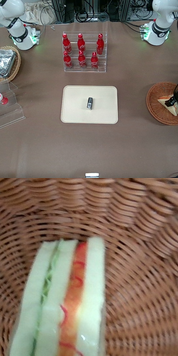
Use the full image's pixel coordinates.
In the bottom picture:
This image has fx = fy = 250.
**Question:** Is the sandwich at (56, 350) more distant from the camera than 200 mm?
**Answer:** nope

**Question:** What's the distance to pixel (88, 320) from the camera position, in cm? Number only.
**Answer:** 14.3

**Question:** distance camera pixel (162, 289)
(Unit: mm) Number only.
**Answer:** 207

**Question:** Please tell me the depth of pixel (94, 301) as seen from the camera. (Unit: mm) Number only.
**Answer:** 151

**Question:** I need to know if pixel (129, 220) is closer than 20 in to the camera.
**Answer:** yep

